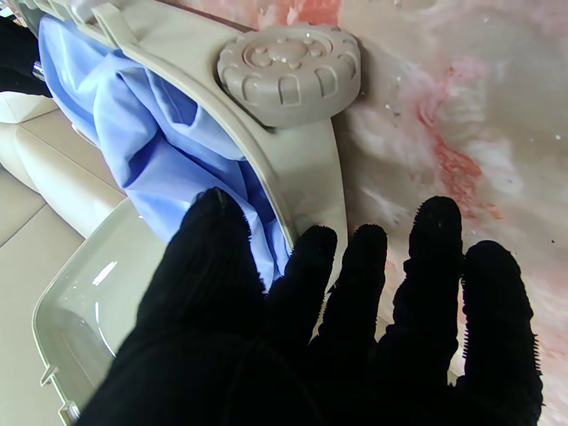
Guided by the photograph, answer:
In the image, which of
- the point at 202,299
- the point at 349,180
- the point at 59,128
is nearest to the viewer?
the point at 202,299

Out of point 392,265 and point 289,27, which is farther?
point 392,265

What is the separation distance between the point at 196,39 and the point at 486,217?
158 millimetres

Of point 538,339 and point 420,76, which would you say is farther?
point 538,339

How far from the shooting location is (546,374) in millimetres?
191

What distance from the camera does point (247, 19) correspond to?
176 millimetres

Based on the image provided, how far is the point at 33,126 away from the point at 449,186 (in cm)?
75.9

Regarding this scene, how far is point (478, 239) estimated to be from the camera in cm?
16.0

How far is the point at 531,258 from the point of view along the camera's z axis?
144 mm

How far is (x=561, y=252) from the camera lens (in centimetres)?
13.0

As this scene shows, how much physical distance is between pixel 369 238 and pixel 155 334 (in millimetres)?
99

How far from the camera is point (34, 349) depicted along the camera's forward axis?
1.215ft

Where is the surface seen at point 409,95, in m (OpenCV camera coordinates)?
(0.053, -0.050, 0.135)

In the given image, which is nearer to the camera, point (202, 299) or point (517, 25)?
point (202, 299)

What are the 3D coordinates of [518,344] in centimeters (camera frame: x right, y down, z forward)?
(7.0, 3.9, 9.2)

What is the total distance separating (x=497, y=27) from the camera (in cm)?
9.8

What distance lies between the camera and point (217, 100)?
5.03 inches

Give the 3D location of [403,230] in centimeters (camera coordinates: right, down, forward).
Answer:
(7.6, 1.1, 20.0)

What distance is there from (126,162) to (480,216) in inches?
7.35

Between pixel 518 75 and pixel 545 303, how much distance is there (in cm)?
11.9

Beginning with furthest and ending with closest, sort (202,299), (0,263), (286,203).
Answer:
1. (0,263)
2. (286,203)
3. (202,299)

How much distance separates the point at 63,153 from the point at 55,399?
16.27 inches

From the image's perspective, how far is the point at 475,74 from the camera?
0.111 m
